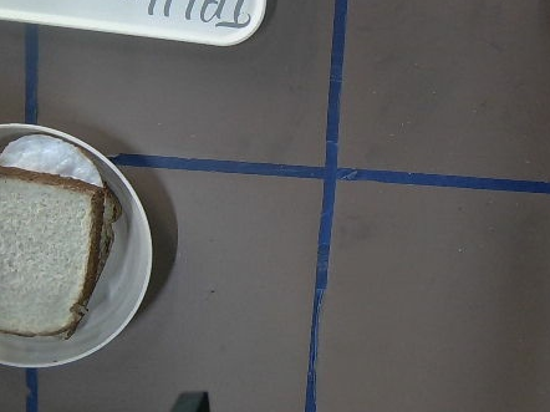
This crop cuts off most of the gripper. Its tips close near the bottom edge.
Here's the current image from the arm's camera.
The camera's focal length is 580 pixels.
<question>In the left-right direction, how far is the bread @ (34, 233) from the fingers?
a: 25.2 cm right b: 25.2 cm left</question>
<answer>b: 25.2 cm left</answer>
<question>The plate @ (117, 295) — how far ahead of the fingertips along the approach axis?
a: 22.6 cm b: 33.3 cm c: 49.1 cm d: 72.3 cm</question>
<answer>b: 33.3 cm</answer>
<question>From the tips of the fingers, how far forward along the approach axis is the bread @ (34, 233)?
a: 59.4 cm b: 29.3 cm</question>
<answer>b: 29.3 cm</answer>
<question>lateral delta fingertips to the plate @ (117, 295)
a: 20.5 cm right b: 20.5 cm left</question>
<answer>b: 20.5 cm left</answer>
